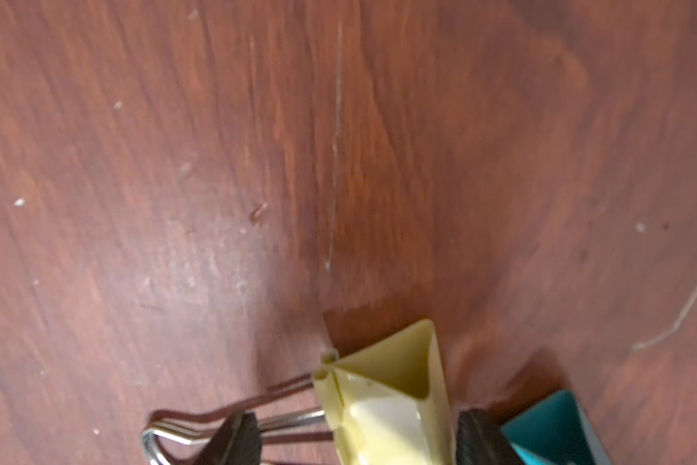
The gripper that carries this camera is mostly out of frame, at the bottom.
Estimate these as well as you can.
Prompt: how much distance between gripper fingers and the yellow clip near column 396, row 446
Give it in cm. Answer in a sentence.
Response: That's about 1.1 cm.

